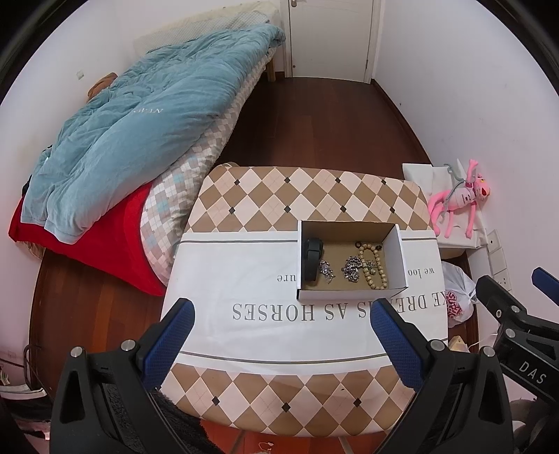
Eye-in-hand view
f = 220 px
(1) Please verify whether the lens is less than 170 millimeters from the cloth-covered table located at (245, 279).
Solution: no
(2) The pink plush toy located at (461, 199) is how far from the camera in mm?
Solution: 657 millimeters
(3) Does the camera see the open cardboard box located at (398, 258) from a shorter distance than the teal duvet located at (140, 126)?
Solution: yes
(4) Quick one: the white plastic bag located at (458, 297) nearer the lens than the spot at (242, 232)?
Solution: no
(5) How far off is the spot at (376, 137) from whoever took this picture in mm?
Solution: 1280 millimeters
(6) The spot at (229, 239) further away than the spot at (364, 75)?
Solution: no
(7) Could you estimate how far the spot at (386, 382) is from the camera in mm?
Solution: 278 millimeters
